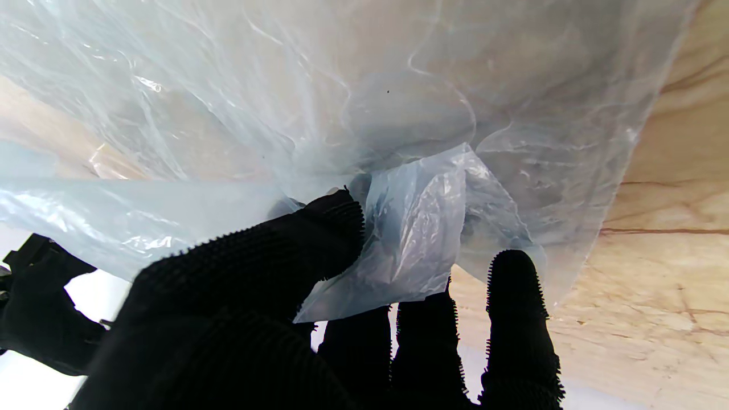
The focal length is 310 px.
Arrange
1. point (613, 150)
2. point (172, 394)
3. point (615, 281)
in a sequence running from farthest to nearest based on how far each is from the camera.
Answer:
1. point (615, 281)
2. point (613, 150)
3. point (172, 394)

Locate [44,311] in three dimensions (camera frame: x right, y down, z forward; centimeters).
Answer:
(-25.9, 7.9, 25.4)

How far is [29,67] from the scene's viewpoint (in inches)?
7.66

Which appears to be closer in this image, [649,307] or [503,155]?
[503,155]

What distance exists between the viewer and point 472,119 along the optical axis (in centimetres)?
8.4

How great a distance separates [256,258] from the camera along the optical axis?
6.8 centimetres

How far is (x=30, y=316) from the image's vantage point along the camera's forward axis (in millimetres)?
250

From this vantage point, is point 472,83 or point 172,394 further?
point 472,83

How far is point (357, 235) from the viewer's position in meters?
0.099

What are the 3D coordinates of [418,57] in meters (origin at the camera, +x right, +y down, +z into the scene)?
(0.015, -0.038, 0.075)

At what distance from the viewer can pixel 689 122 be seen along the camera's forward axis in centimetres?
6.2

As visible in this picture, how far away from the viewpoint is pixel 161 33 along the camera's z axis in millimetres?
107

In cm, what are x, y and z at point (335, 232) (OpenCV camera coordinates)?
(-0.6, 0.5, 9.1)

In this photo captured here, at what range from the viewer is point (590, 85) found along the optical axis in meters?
0.064

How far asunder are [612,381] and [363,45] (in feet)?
1.234

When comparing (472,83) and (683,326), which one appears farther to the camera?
(683,326)

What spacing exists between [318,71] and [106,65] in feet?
0.414

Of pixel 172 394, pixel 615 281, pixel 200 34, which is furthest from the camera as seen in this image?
pixel 615 281

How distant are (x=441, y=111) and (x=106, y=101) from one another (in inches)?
8.21

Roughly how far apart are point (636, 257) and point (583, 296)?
5.4cm

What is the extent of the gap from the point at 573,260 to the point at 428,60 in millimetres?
104

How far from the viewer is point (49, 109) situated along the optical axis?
0.263 metres
